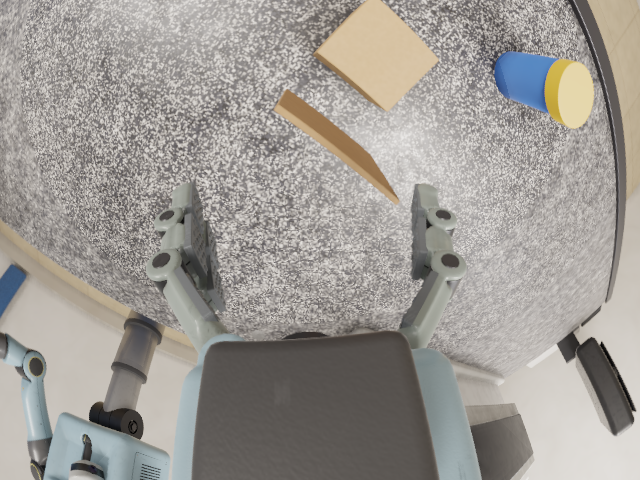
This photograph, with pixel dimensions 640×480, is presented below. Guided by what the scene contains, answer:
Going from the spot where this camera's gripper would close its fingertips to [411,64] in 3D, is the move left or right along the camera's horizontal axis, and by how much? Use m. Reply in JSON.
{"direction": "right", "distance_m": 0.093}

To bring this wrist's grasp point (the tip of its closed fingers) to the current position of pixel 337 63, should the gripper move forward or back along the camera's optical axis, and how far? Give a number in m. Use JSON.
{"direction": "forward", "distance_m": 0.057}

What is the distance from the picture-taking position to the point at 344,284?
49.4 centimetres

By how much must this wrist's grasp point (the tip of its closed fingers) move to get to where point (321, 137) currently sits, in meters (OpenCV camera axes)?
(0.007, -0.032, -0.017)

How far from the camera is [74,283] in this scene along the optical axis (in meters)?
1.535

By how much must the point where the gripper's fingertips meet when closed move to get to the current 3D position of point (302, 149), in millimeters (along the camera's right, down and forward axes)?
(-16, -98, 186)

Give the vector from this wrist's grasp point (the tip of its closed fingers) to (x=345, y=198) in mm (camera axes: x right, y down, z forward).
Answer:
(44, -40, 237)

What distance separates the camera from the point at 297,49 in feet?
0.822

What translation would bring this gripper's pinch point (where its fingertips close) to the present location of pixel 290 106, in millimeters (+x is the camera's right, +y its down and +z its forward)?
(-10, -52, -14)

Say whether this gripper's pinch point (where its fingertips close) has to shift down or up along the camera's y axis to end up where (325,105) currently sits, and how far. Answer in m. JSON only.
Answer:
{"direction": "up", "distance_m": 0.145}

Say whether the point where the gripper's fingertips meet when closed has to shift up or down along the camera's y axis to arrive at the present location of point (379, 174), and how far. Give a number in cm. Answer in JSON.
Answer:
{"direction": "up", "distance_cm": 2.3}

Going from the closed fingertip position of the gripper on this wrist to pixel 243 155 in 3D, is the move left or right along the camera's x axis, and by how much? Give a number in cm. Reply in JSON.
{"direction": "left", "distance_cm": 9.5}

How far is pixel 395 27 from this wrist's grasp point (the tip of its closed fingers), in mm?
191

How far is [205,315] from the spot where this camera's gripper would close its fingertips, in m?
0.091

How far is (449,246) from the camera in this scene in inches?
4.14

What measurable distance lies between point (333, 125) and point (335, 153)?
0.070m

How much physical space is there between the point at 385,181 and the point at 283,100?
8.1 centimetres

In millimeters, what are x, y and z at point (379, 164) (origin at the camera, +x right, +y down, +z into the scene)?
(82, -105, 351)

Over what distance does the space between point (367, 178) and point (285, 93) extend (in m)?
0.079

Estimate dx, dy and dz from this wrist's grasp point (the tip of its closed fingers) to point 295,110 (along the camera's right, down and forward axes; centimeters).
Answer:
(-0.7, -5.0, -1.3)
